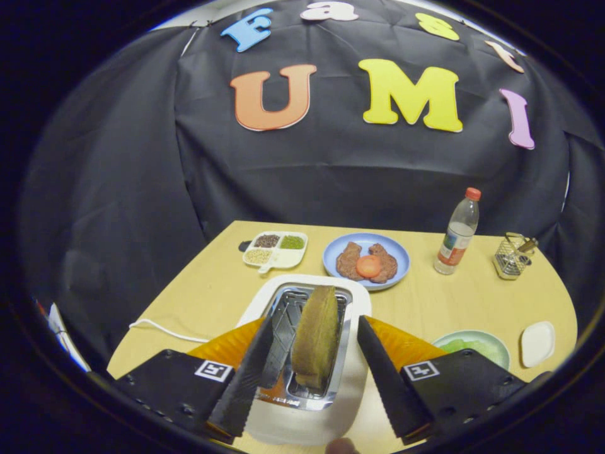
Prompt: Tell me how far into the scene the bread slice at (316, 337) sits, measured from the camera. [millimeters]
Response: about 102 mm

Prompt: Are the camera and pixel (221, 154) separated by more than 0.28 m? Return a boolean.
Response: true

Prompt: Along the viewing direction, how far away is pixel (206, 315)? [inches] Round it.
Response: about 13 in

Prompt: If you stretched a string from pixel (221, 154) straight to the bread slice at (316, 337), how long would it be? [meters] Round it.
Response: about 0.77 m

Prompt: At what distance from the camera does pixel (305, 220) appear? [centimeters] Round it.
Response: about 78 cm

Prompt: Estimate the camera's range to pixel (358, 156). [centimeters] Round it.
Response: about 63 cm

